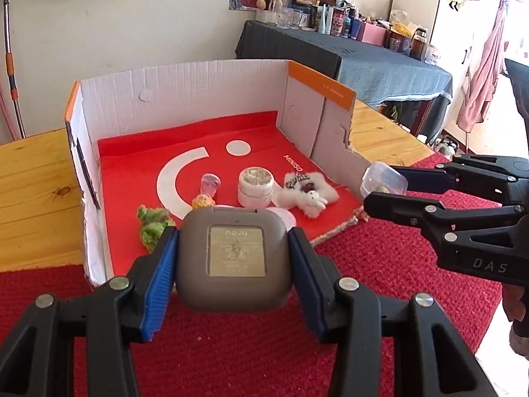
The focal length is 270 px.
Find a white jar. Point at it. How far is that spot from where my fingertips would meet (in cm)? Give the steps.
Where the fingertips would meet: at (233, 234), depth ~ 13.1 cm
White jar: at (255, 182), depth ~ 25.4 cm
Ahead = object depth - fingertip depth = 25.4 - 13.1 = 12.3 cm
Right of the fingertips ~ 2.2 cm
Down from the fingertips ~ -1.8 cm
Straight-line distance = sqrt(ahead**2 + right**2 + down**2) = sqrt(12.3**2 + 2.2**2 + (-1.8)**2) = 12.6 cm
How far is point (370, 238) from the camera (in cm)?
24.6
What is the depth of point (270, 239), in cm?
10.8
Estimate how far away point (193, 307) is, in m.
0.10
